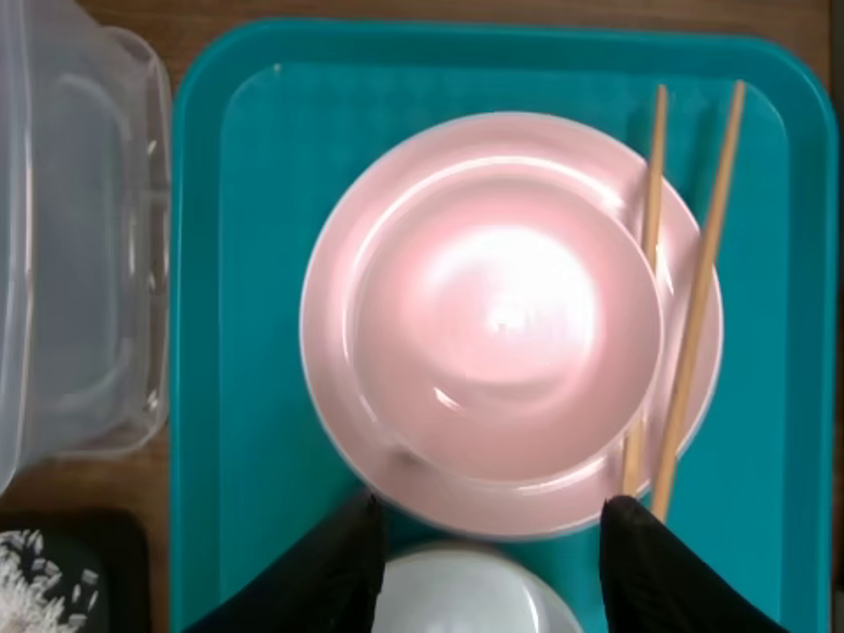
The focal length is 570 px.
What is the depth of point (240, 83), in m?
0.26
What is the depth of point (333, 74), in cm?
26.5
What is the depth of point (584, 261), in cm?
26.6
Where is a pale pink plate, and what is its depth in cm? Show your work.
Pixel: (484, 359)
Edges: (444, 525), (536, 115)
Size in pixels = sqrt((536 - 444)^2 + (525 - 115)^2) = 420 px
True size: about 18.3 cm
Distance from the camera = focal length * true size / size in pixels = 570 * 18.3 / 420 = 24.8 cm
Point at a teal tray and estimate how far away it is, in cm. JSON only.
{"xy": [308, 90], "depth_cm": 26.4}
